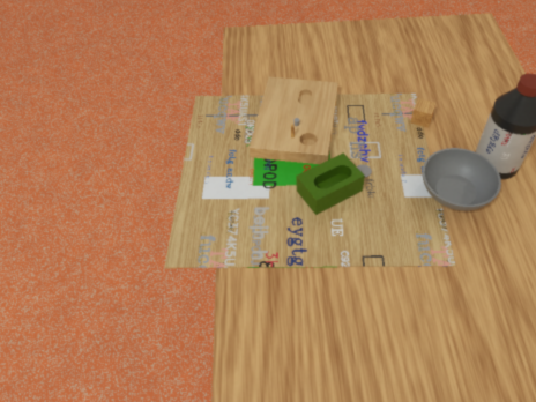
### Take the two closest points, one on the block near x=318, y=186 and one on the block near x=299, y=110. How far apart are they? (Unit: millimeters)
16 millimetres.

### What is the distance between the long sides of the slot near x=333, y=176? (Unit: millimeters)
25 millimetres.

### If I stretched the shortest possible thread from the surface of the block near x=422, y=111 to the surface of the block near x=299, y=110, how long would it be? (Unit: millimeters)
122 millimetres.

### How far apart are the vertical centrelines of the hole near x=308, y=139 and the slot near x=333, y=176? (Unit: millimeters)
90 millimetres.

